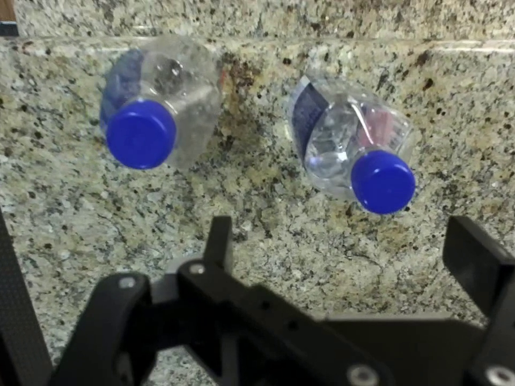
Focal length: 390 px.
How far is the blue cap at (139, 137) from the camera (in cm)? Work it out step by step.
True span ≈ 3.3 cm
Edges: (117, 159), (167, 110)
Apparent span = sqrt((167 - 117)^2 + (159 - 110)^2) = 70 px
Depth = focal length * true span / apparent span = 390 * 3.3 / 70 = 18.4 cm
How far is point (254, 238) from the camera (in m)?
0.42
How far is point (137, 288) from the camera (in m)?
0.10
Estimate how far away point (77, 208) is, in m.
0.39
